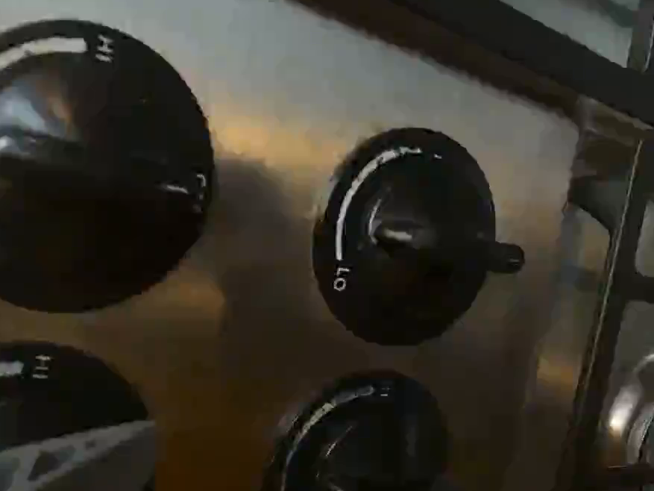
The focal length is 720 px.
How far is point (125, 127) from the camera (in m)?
0.165
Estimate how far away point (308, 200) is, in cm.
20.7
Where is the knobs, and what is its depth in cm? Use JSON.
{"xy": [64, 162], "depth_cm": 14.3}
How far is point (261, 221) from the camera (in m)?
0.199
